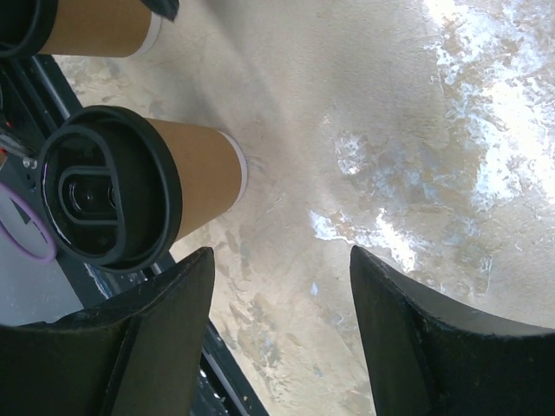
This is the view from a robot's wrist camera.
In the left-right direction, how far is the black lid located at (28, 21) from the fingers? Approximately 13.3 centimeters to the left.
In the left-right direction, how far is the cup located at (130, 182) from the fingers? Approximately 6.7 centimeters to the left.
Robot self-check: advance 23 centimeters in gripper direction; still short of the black lid located at (28, 21)? No.
